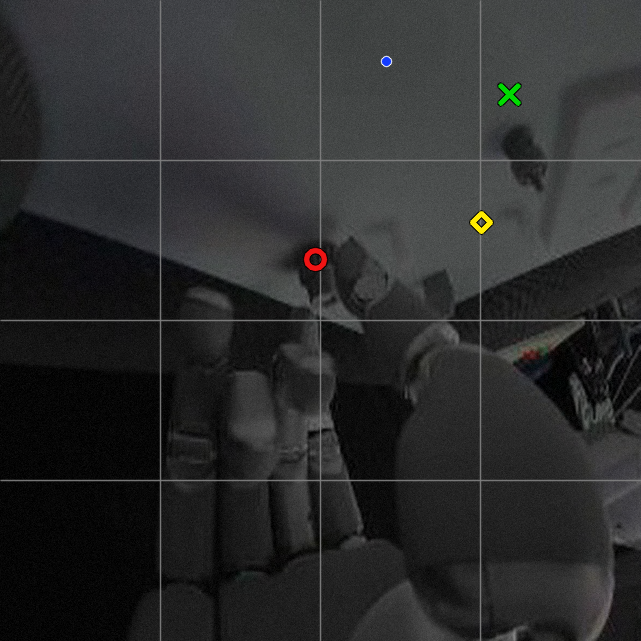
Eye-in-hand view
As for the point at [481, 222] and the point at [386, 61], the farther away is the point at [481, 222].
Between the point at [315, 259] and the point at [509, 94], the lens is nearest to the point at [509, 94].
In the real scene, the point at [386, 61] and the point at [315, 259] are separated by 73 millimetres, point to point.
